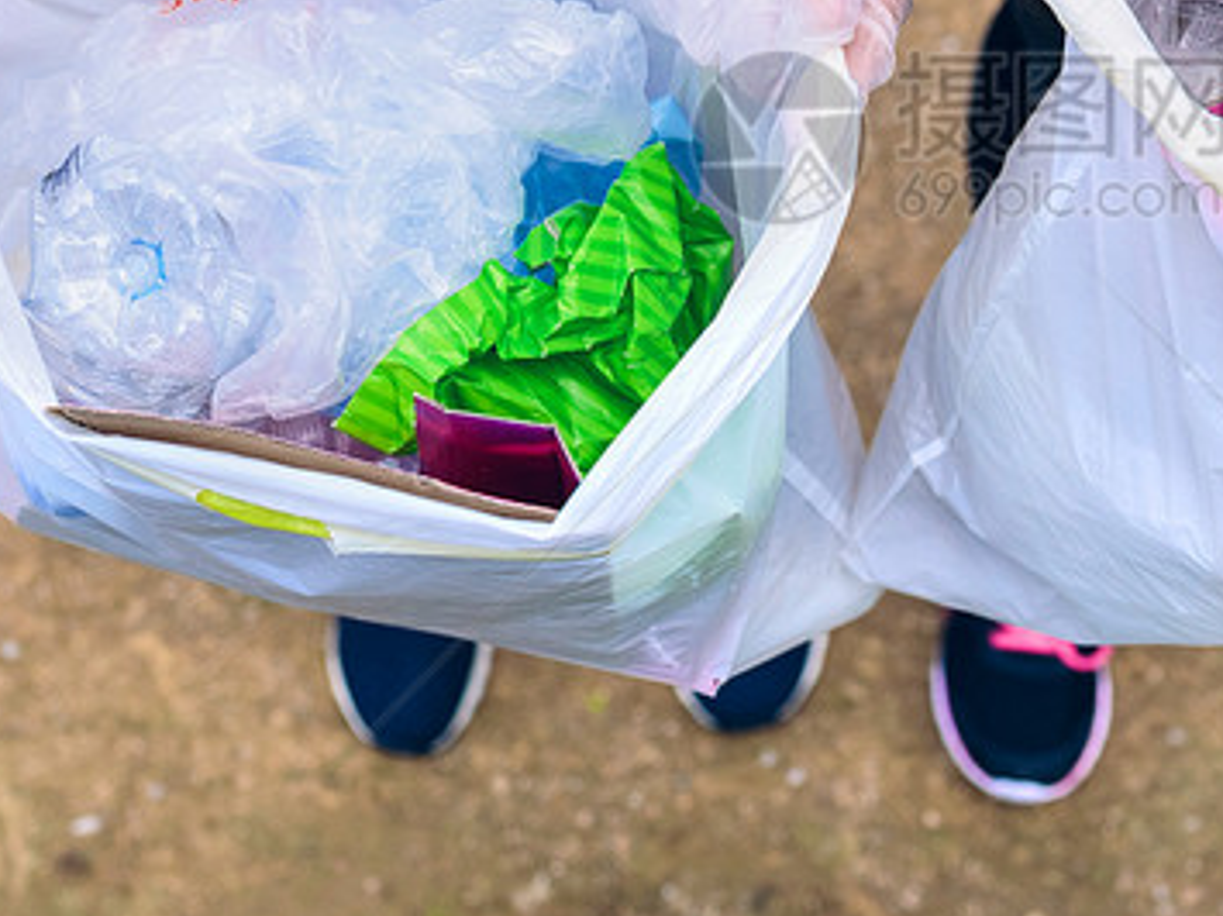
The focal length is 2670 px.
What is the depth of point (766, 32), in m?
0.849
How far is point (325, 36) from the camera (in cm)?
92.6
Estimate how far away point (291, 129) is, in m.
0.906
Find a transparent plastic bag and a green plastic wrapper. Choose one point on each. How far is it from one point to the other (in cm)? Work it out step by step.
Transparent plastic bag: pixel (301, 180), depth ≈ 89.5 cm
Green plastic wrapper: pixel (563, 321), depth ≈ 84.8 cm
Difference across the image ≈ 10.5 cm
Depth difference = 89.5 − 84.8 = 4.7 cm
Distance = √(difference across the image² + depth difference²) = √(10.5² + 4.7²) = 11.5 cm
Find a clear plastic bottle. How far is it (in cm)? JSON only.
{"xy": [139, 284], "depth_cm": 86.8}
